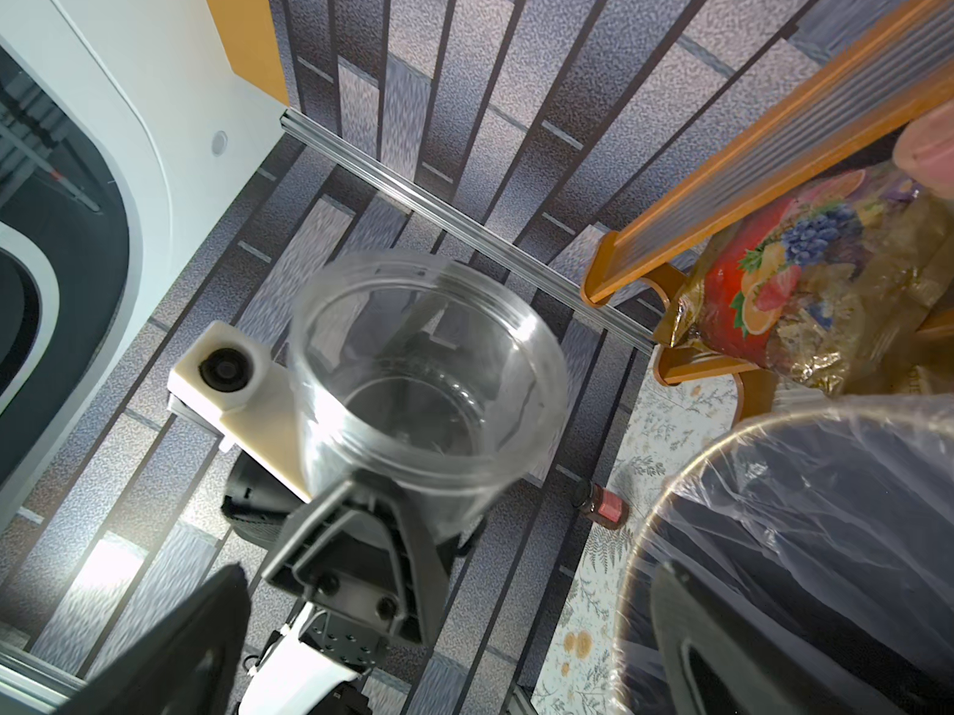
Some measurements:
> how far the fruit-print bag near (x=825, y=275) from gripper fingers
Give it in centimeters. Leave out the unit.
40.5
